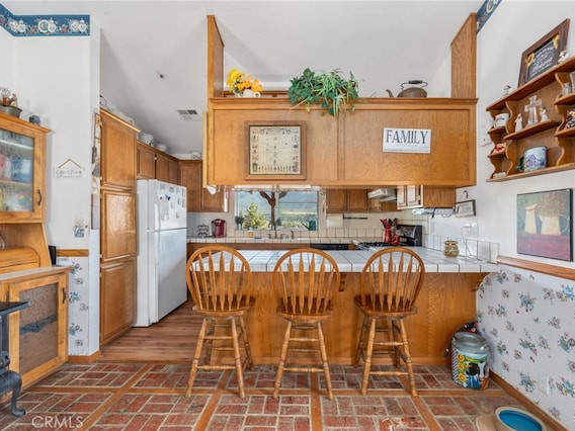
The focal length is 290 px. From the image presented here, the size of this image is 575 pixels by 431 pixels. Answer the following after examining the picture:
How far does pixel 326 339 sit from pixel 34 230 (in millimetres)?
2546

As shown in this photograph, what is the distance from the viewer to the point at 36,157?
243 cm

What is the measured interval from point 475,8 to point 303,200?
3434 mm

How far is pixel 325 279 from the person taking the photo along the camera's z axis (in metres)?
2.22

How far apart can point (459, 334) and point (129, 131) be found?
3697 mm

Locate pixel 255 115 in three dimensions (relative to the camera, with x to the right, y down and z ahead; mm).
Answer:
(-252, -809, 2401)

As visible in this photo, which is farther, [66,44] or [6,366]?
[66,44]

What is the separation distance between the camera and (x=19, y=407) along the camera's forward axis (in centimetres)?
197

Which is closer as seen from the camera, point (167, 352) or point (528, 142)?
point (528, 142)

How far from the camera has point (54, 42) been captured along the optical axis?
2599 millimetres

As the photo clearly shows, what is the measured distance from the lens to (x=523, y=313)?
1.82 m

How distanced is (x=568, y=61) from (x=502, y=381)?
2049mm

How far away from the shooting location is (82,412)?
190 centimetres

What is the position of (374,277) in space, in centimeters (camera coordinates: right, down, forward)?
(64, 46, 214)

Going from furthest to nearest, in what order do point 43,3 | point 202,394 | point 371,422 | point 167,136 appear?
point 167,136 → point 43,3 → point 202,394 → point 371,422

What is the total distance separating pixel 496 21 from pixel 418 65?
3.04ft

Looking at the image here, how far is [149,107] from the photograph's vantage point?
3.98 metres

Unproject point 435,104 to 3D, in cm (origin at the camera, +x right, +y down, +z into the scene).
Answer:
(121, -90, 234)

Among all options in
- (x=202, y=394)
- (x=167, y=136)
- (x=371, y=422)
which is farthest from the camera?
(x=167, y=136)

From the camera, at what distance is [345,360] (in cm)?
239

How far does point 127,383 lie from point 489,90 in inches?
138

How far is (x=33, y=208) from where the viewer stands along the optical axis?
7.87ft

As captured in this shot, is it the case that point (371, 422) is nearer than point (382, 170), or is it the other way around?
point (371, 422)
